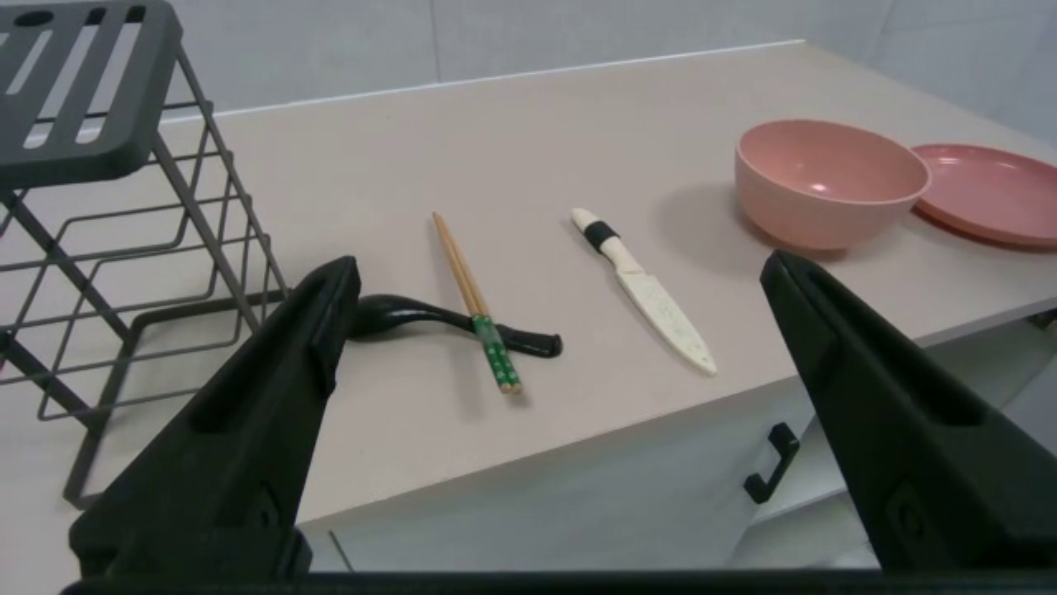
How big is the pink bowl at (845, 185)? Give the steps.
True size ≈ 14.4 cm
Edges: (737, 185), (927, 185)
Size in pixels = 927 - 737 = 190 px
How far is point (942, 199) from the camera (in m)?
0.531
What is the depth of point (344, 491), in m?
0.306
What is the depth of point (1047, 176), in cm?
53.2
